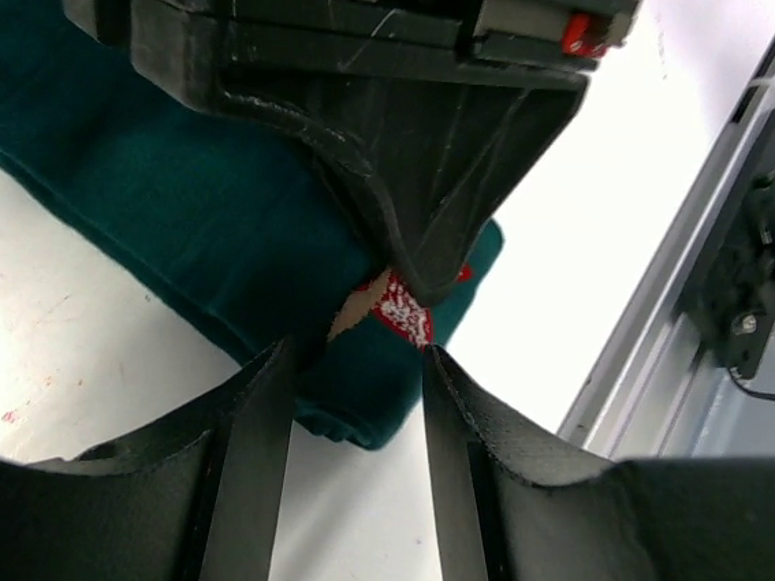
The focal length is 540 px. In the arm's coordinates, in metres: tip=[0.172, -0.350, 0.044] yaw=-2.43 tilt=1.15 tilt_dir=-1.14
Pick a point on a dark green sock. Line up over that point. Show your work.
Dark green sock: at (204, 204)
Where the gripper would land: (350, 354)
Error right in the image ≈ -0.040 m
Error up in the image ≈ 0.044 m
Image right, in the arm's axes = (cos(yaw), sin(yaw)) = (cos(-2.43), sin(-2.43)) = (-0.757, -0.653)
Image up, in the arm's axes = (-sin(yaw), cos(yaw)) = (0.653, -0.757)
Move = error right × image right + error up × image up = -0.040 × (-0.757, -0.653) + 0.044 × (0.653, -0.757) = (0.059, -0.007) m
Target = tip + move = (0.172, -0.350) + (0.059, -0.007) = (0.231, -0.357) m
Length of the move = √(0.059² + (-0.007)²) = 0.059 m
Lined up before the move (within 0.02 m)? 0.059 ≥ 0.02, so no
